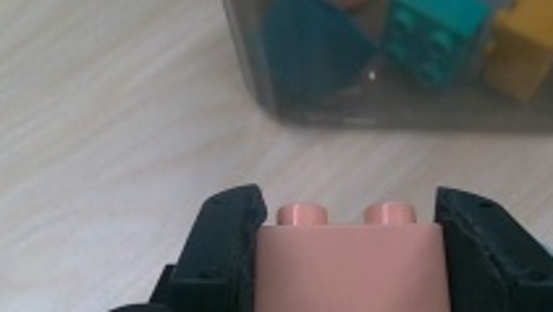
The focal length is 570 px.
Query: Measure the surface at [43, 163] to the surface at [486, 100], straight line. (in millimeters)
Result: 168 mm.
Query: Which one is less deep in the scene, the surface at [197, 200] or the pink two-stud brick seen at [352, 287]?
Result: The pink two-stud brick seen at [352, 287].
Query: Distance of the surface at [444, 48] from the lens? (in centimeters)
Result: 17.8 cm.
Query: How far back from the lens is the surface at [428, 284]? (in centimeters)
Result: 9.7 cm.
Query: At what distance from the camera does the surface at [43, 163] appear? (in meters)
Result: 0.223 m.
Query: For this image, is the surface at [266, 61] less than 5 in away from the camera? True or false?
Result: False.
